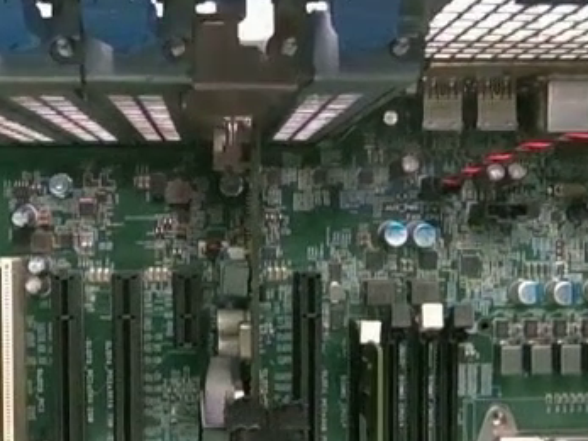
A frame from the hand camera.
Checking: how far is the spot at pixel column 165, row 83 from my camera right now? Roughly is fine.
approx. 0.12 m

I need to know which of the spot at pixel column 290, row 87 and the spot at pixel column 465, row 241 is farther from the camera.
the spot at pixel column 465, row 241

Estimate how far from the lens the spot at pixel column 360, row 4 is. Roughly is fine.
approx. 0.11 m

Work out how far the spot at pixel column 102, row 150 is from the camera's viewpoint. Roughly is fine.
approx. 0.22 m

